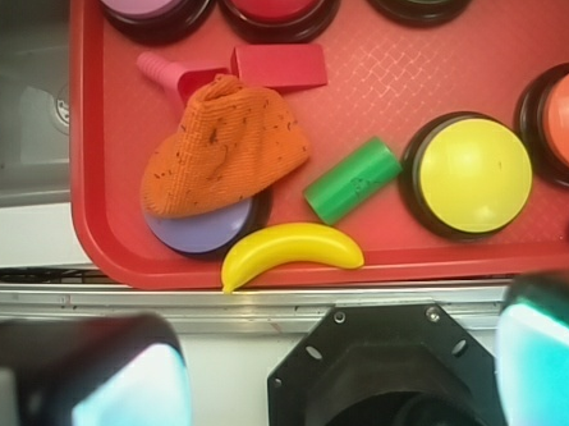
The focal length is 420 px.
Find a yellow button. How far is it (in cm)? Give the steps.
Location: (476, 166)
Edges: (435, 135), (515, 215)
Size in pixels = √((515 − 435)² + (215 − 135)²) = 113 px
True size ≈ 6.9 cm
Depth = focal length × true size ÷ size in pixels = 420 × 6.9 ÷ 113 = 25.6 cm
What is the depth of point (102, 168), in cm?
28.4
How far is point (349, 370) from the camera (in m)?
0.231
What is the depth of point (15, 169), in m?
0.286
